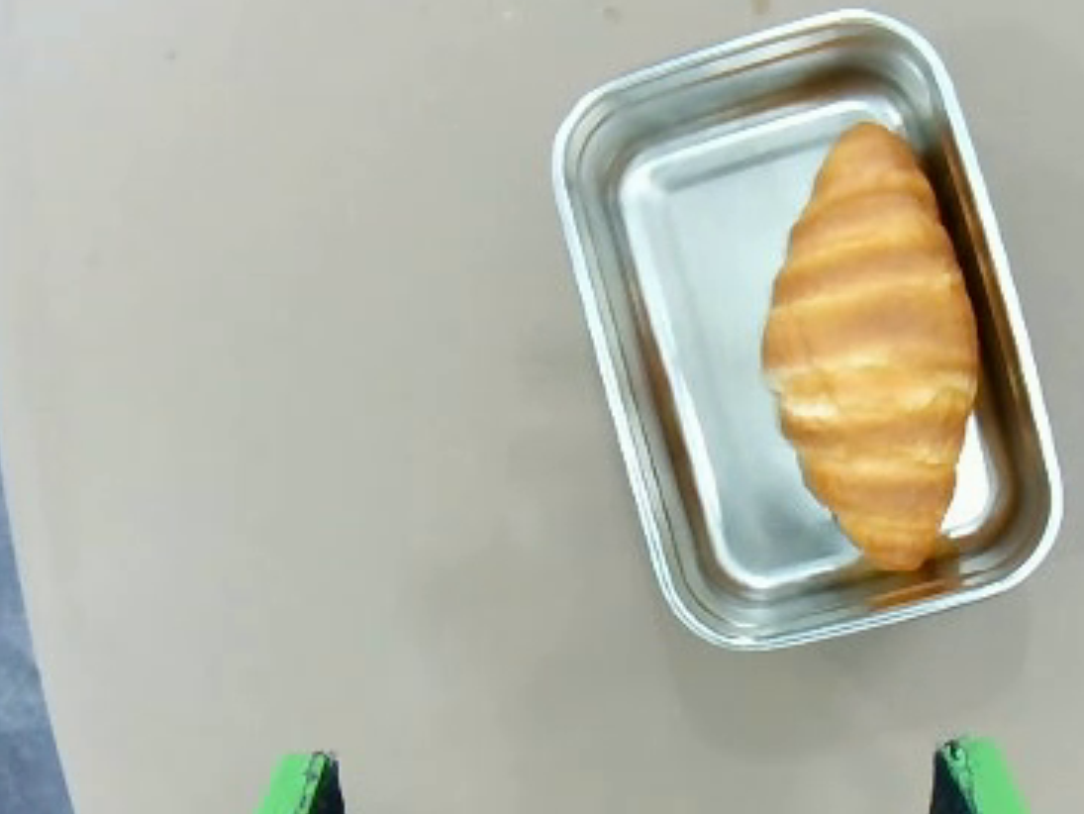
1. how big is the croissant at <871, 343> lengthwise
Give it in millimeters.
146 millimeters.
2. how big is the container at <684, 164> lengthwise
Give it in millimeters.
190 millimeters.
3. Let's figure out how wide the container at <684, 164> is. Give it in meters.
0.128 meters.
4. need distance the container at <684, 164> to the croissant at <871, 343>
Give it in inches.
4.0 inches.
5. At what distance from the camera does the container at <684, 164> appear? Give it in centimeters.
37.2 centimeters.
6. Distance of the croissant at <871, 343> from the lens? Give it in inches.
12.7 inches.
